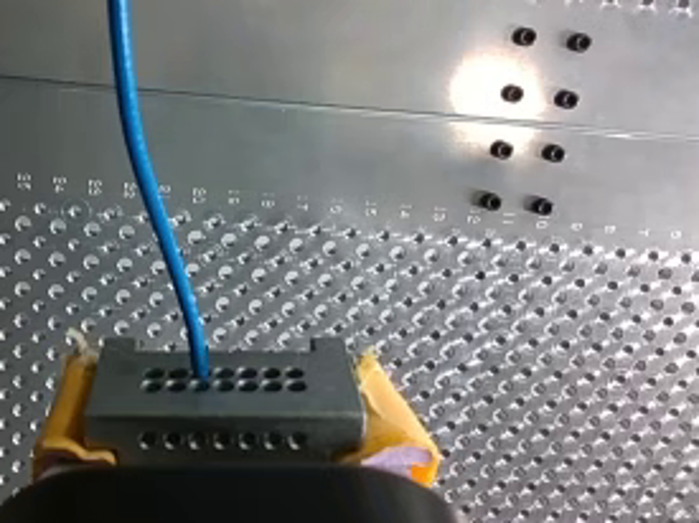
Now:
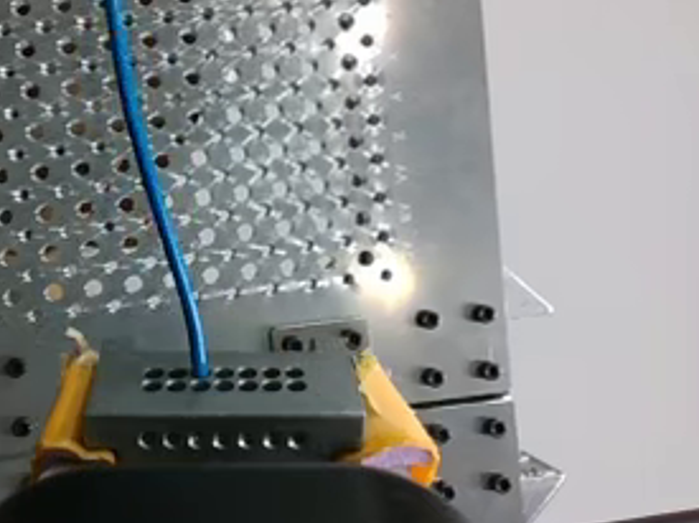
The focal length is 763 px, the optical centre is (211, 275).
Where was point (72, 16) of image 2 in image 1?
out of view
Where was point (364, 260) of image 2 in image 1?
out of view
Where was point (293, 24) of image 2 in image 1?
out of view
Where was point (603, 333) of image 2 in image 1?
out of view
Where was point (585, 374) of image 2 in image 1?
out of view
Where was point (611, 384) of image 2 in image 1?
out of view
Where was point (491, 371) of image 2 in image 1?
out of view
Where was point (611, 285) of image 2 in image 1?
out of view
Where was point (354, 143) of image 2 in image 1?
out of view
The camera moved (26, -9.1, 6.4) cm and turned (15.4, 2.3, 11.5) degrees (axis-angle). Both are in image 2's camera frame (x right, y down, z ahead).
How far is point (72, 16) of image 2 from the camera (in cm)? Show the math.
Same point in image 1: out of view, so can't triangulate
Depth by eye ≈ 37.7 cm
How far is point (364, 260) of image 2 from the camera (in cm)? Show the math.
Same point in image 1: out of view, so can't triangulate
Depth by eye ≈ 39.6 cm
